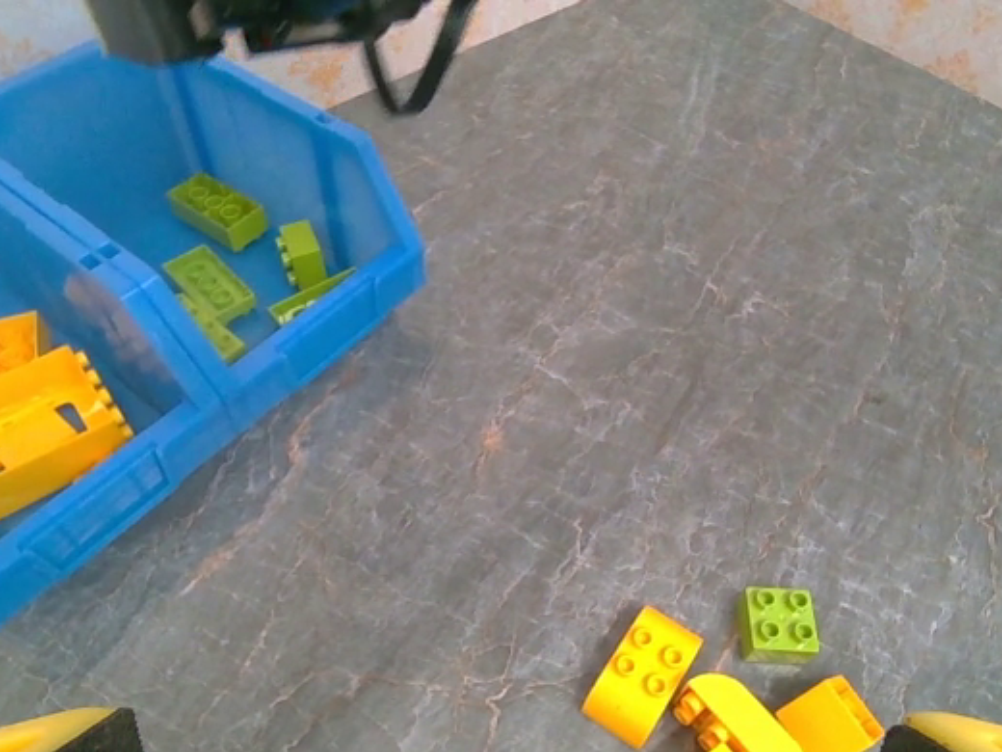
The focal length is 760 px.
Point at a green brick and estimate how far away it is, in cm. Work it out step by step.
Location: (777, 627)
Opposite edges: (738, 625), (816, 625)
Size in pixels = 816 - 738 = 78 px
Physical size ≈ 3.5 cm
Distance from the camera = focal length × physical size / size in pixels = 760 × 3.5 / 78 = 34.1 cm
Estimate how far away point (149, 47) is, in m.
0.27
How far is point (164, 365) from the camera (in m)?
0.36
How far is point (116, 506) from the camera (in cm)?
36.7
